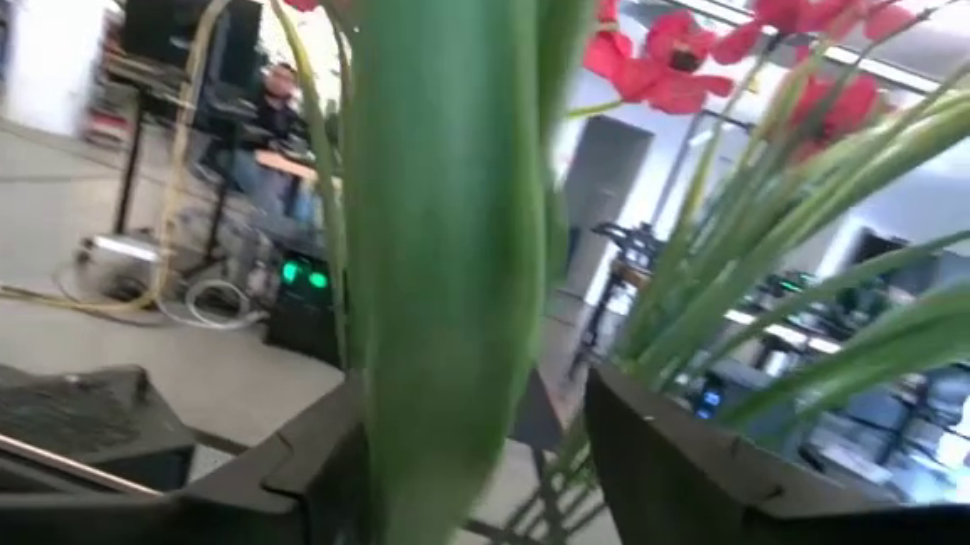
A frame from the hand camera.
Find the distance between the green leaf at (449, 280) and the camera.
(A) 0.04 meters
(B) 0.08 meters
B
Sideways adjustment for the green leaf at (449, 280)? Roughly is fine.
0.01 meters to the left
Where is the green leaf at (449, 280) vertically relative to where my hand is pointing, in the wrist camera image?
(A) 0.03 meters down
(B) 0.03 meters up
B
